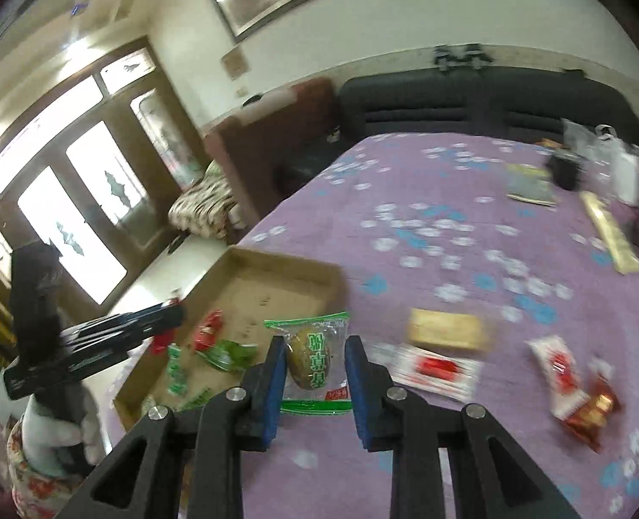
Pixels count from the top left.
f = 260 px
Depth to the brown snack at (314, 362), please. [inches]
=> approx. 4.7 in
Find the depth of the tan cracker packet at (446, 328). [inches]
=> approx. 8.4 in
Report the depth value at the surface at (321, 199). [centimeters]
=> approx. 47.1 cm
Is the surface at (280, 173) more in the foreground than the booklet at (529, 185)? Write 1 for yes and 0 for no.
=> 0
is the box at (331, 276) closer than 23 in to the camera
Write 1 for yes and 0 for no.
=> 1
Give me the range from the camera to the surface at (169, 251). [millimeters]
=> approx. 2573 mm
